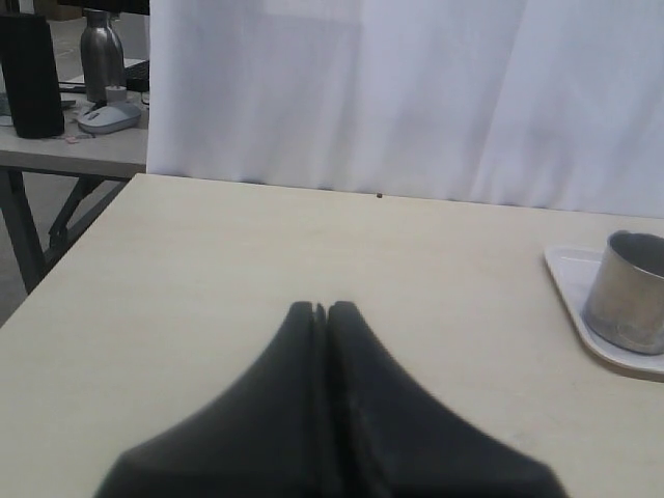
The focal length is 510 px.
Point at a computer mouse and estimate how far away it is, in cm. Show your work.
Position in the image: (111, 118)
Edge pixels: (79, 127), (139, 109)
Size in the image = √((139 - 79)² + (127 - 109)²) = 63 px
Real size ≈ 10.6 cm
Distance from the camera = focal length × real size / size in the image = 510 × 10.6 / 63 = 85.8 cm
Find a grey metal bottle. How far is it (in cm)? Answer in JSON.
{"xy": [102, 56], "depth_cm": 90.6}
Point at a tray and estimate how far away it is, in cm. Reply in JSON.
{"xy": [573, 265], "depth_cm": 57.0}
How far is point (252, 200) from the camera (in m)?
0.638
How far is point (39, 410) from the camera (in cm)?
33.8
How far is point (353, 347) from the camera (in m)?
0.092
